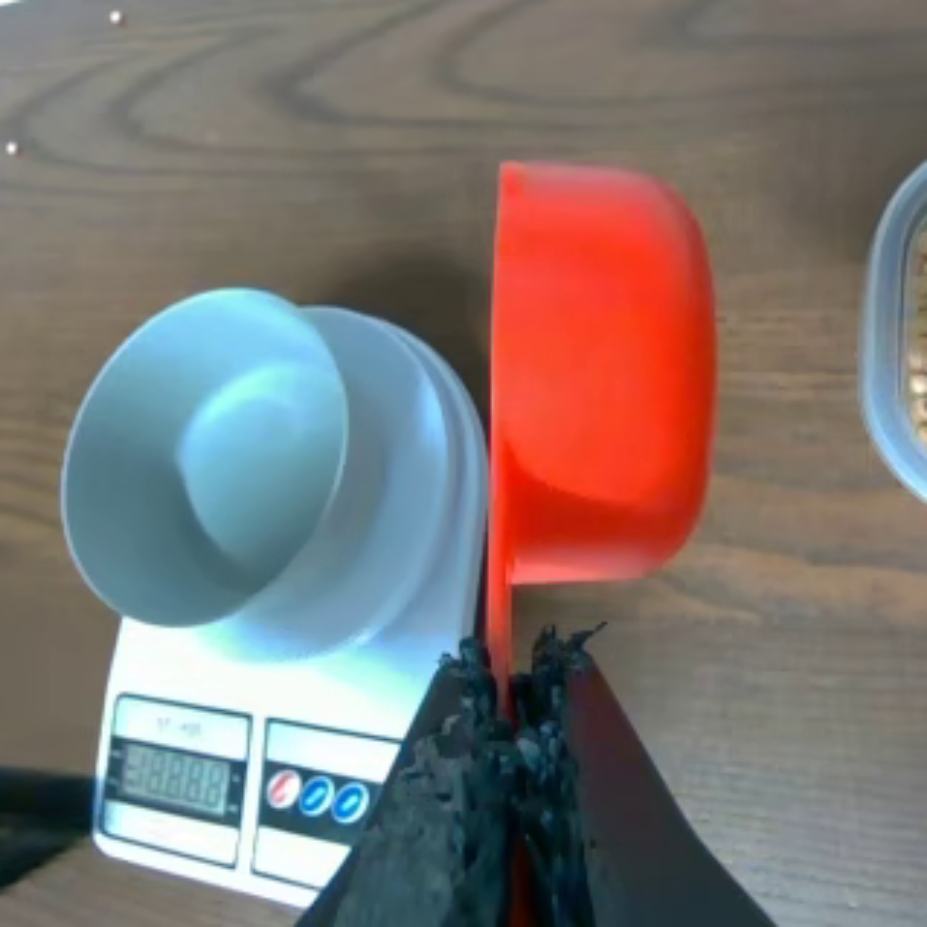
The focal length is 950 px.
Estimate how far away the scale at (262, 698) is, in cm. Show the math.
Actual size ≈ 22.0 cm
Edges: (163, 871), (443, 361)
Size in pixels = sqrt((443 - 163)^2 + (871 - 361)^2) = 582 px
Depth = focal length * actual size / size in pixels = 950 * 22.0 / 582 = 35.9 cm
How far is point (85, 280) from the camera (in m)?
0.494
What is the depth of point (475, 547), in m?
0.344
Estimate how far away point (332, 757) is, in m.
0.336
